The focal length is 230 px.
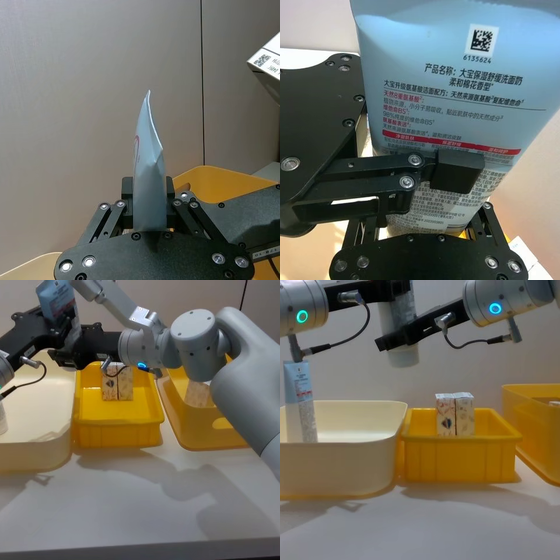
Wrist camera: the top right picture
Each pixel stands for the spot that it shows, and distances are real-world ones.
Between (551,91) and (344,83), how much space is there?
85 mm

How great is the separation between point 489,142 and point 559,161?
11.22 inches

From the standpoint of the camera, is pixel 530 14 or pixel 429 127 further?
pixel 429 127

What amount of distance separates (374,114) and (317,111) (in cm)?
2.8

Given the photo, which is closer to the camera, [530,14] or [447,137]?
[530,14]

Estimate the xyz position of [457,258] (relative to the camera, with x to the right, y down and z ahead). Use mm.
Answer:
(18, 57, 112)

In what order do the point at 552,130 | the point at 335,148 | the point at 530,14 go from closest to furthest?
1. the point at 530,14
2. the point at 335,148
3. the point at 552,130

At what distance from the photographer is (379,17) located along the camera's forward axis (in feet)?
0.200

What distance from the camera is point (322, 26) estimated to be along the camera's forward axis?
0.542m

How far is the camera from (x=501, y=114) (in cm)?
7.7

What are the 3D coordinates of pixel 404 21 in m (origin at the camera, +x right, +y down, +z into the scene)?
(-0.004, -0.032, 0.061)

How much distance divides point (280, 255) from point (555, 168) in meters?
0.382

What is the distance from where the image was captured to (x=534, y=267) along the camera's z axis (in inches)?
11.51

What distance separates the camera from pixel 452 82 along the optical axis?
7.1 cm

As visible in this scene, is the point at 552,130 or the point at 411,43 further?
the point at 552,130

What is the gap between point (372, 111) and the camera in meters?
0.082

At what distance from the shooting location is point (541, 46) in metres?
0.063

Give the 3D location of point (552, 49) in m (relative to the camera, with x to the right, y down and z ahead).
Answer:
(0.035, -0.024, 0.063)

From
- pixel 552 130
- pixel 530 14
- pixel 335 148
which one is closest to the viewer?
pixel 530 14

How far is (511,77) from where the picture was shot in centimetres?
6.9

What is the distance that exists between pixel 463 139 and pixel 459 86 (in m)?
0.021

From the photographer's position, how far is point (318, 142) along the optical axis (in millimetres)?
83
